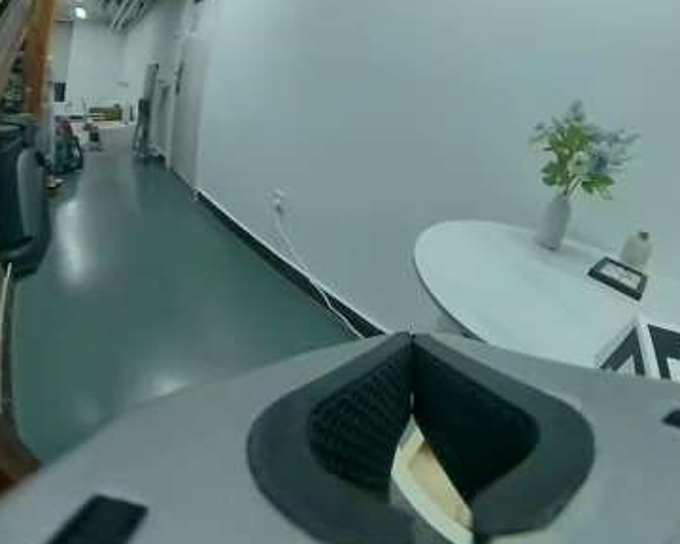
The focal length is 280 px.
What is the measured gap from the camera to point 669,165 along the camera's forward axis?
1.232ft

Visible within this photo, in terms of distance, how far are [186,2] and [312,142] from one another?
266.0 cm

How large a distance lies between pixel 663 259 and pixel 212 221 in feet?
7.75

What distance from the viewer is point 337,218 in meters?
1.21

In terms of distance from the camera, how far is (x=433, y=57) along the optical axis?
0.70 meters

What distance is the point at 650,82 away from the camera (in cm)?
32.9

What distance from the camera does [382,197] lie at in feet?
3.33

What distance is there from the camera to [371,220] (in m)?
1.08

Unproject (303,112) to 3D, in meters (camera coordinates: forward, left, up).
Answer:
(1.181, 0.195, 0.712)

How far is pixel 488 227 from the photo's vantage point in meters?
0.60

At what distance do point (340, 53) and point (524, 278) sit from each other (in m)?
1.09

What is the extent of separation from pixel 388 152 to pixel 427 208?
10.00 inches

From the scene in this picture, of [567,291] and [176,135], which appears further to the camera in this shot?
[176,135]

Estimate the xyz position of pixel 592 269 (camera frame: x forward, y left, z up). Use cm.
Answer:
(42.7, -47.9, -2.2)

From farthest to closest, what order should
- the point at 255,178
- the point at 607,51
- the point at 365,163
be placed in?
the point at 255,178
the point at 365,163
the point at 607,51

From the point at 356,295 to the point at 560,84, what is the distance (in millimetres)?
1097

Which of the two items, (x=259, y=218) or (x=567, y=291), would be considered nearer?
(x=567, y=291)

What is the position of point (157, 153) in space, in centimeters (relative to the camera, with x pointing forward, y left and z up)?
(286.4, 209.1, 118.1)

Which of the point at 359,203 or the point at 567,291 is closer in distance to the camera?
the point at 567,291

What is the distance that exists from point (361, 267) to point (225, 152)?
4.209ft

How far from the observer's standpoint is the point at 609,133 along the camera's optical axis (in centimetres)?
34.9

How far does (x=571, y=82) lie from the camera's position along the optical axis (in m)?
0.47

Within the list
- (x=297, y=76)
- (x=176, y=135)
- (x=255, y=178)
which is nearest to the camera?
(x=297, y=76)
